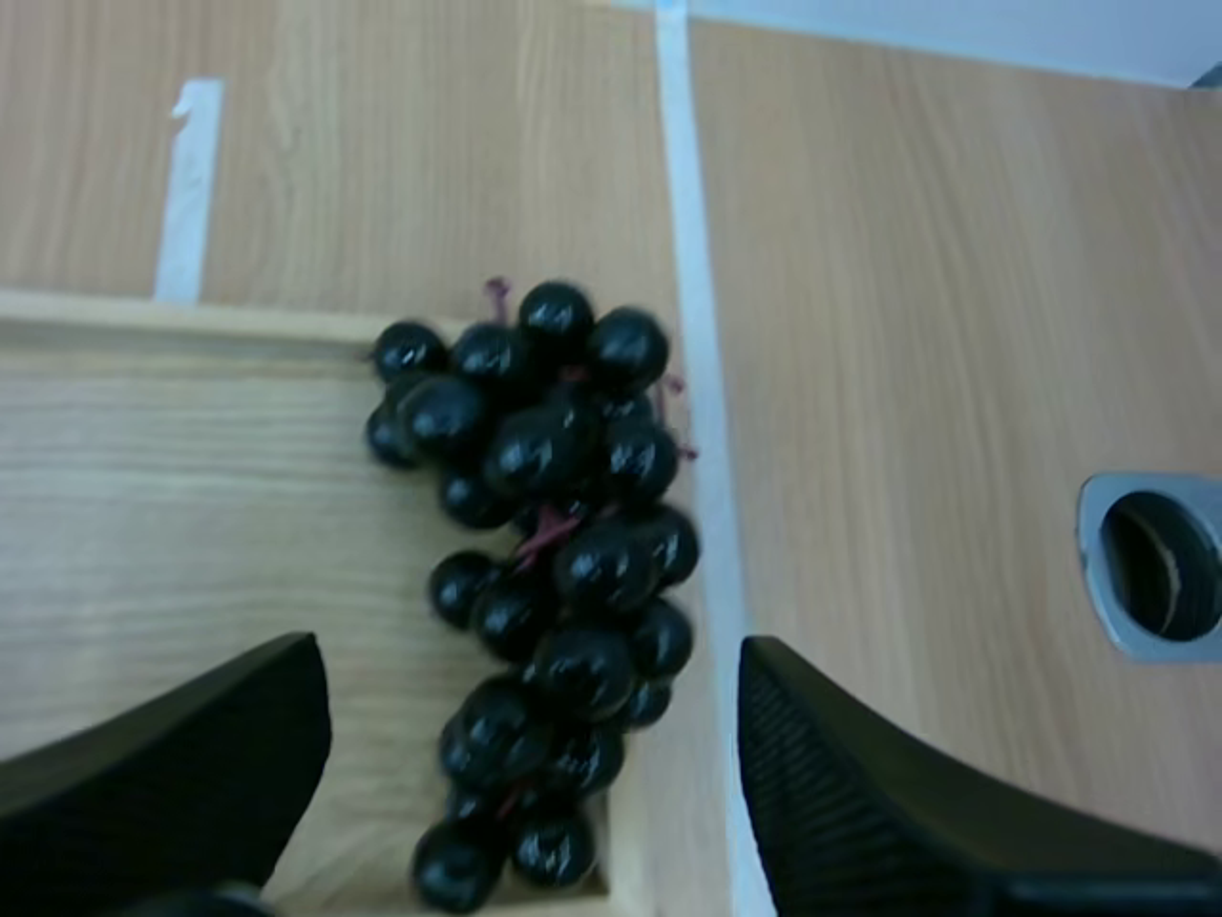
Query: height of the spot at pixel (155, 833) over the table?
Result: About 0.133 meters
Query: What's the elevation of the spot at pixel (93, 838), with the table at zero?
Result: About 0.142 meters
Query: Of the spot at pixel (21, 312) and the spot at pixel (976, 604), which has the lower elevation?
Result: The spot at pixel (976, 604)
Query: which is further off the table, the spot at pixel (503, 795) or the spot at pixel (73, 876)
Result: The spot at pixel (73, 876)
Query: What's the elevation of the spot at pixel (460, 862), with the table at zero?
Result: About 0.040 meters
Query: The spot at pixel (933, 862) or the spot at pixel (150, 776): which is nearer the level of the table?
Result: The spot at pixel (150, 776)
